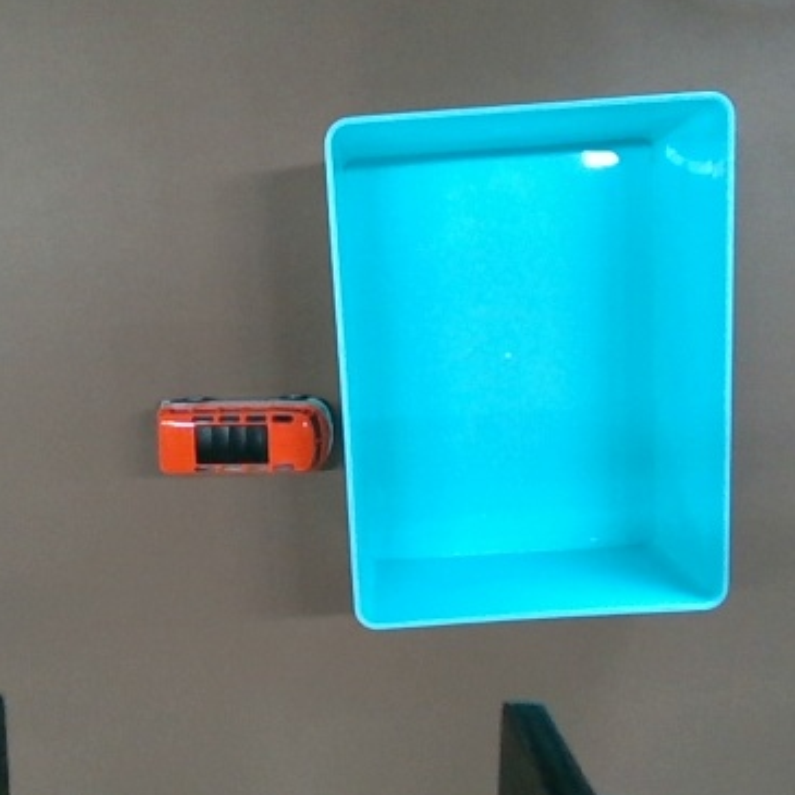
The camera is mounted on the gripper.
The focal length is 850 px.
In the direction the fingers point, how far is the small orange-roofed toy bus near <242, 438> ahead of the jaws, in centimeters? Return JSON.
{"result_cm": 41.5}
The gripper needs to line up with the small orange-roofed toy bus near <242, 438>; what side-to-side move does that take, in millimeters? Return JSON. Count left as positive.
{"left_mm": 35}
